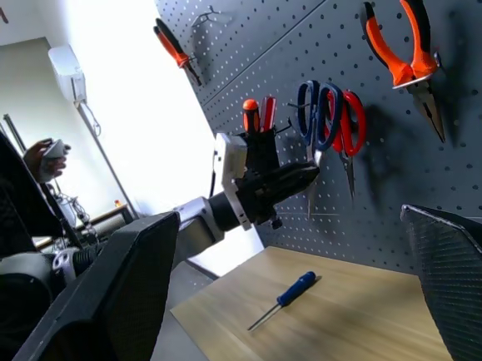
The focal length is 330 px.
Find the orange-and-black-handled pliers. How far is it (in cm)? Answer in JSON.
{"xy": [165, 35], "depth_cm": 64.2}
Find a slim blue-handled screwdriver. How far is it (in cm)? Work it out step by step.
Location: (308, 279)
Edges: (248, 329), (314, 274)
Size in the image = sqrt((314 - 248)^2 + (329 - 274)^2) = 86 px
True size: about 14.9 cm
Depth = focal length * true size / size in the image = 330 * 14.9 / 86 = 57.2 cm
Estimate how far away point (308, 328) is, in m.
0.466
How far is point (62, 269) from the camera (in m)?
0.349
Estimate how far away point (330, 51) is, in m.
0.417
